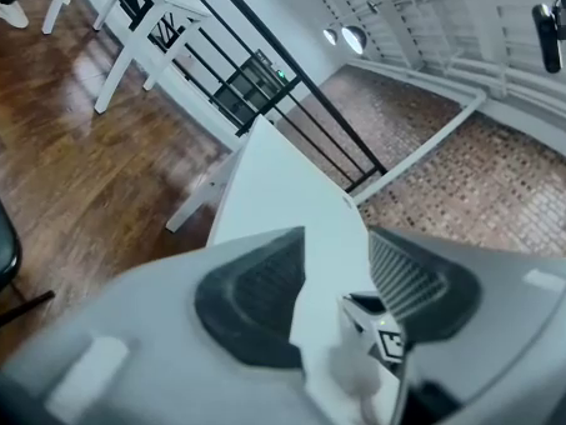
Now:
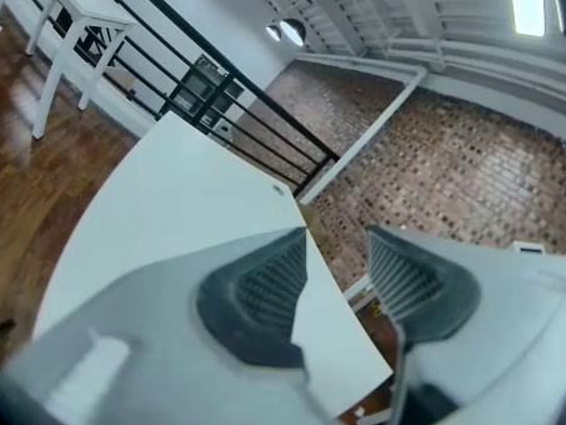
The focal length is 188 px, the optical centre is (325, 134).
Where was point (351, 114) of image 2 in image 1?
[402, 128]
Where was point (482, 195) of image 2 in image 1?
[525, 233]
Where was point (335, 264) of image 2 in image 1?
hidden
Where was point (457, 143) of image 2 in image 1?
[509, 175]
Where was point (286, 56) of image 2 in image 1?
[339, 60]
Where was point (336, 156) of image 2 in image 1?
[384, 169]
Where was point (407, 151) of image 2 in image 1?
[457, 176]
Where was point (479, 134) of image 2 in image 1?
[531, 169]
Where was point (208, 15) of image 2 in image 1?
[268, 13]
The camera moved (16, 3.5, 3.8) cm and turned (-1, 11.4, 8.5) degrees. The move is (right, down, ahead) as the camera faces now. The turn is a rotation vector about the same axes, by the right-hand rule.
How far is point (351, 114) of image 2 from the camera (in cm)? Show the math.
In image 1: (402, 128)
Lens distortion: small
With the camera's turn undone = (402, 128) rotated by (1, -11.4, -8.5) degrees = (359, 117)
Shift in x = 359 - 351 = 8 px, too small to triangulate
Estimated depth ≈ 251.5 cm
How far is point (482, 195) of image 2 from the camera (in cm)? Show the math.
In image 1: (525, 233)
Lens distortion: too large to triangulate
Estimated depth ≈ 109.2 cm
